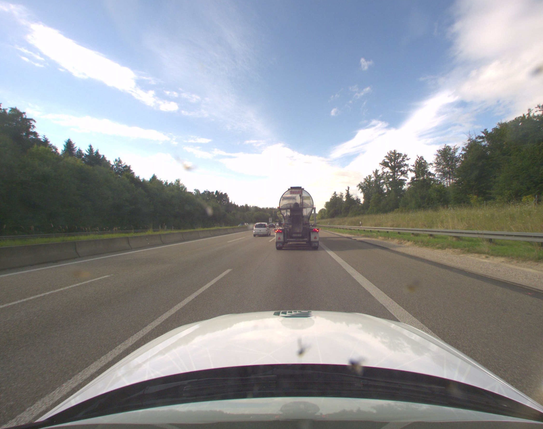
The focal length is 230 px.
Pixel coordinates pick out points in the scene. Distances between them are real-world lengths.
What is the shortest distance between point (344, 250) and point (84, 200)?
146 ft

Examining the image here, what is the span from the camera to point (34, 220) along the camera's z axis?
31.4 meters

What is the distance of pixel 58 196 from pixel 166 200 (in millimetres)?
26447

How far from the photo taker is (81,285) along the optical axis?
635 cm

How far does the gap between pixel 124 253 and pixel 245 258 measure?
7662 mm

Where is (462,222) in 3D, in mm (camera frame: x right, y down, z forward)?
(12509, 534, 14235)

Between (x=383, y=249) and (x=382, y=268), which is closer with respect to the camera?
(x=382, y=268)

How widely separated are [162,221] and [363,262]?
189 ft

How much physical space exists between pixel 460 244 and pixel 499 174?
4331cm

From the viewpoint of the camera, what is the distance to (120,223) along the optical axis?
44.6m

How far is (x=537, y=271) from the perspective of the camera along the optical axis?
19.1 ft

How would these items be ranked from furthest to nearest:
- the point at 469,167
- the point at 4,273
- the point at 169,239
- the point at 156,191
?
1. the point at 156,191
2. the point at 469,167
3. the point at 169,239
4. the point at 4,273

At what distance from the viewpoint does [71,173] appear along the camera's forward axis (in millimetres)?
38694

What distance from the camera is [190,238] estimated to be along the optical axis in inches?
933

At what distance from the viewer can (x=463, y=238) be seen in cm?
1098

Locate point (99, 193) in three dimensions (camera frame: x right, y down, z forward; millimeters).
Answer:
(-27957, -3360, 40732)

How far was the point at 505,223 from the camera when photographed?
11.3m

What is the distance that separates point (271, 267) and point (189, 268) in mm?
2887

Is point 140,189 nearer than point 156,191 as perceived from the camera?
Yes

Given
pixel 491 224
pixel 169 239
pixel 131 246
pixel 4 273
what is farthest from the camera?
pixel 169 239

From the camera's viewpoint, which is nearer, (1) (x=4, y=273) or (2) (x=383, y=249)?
(1) (x=4, y=273)

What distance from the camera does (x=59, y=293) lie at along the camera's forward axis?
5687 mm

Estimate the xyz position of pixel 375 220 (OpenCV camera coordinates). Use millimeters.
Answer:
(14747, 858, 31838)
